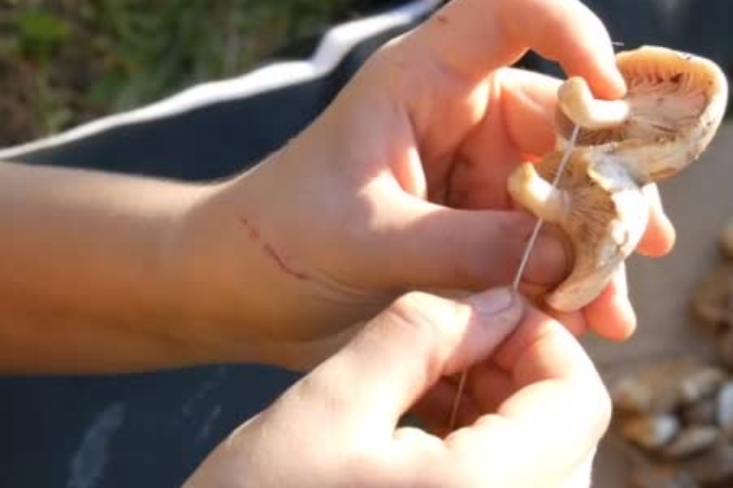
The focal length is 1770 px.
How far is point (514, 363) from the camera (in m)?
0.557
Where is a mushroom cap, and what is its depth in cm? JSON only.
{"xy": [652, 111], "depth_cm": 57.4}
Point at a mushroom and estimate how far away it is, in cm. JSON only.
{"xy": [620, 161], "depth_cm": 56.4}
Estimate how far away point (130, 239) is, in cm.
64.4
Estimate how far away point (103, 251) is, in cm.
64.8
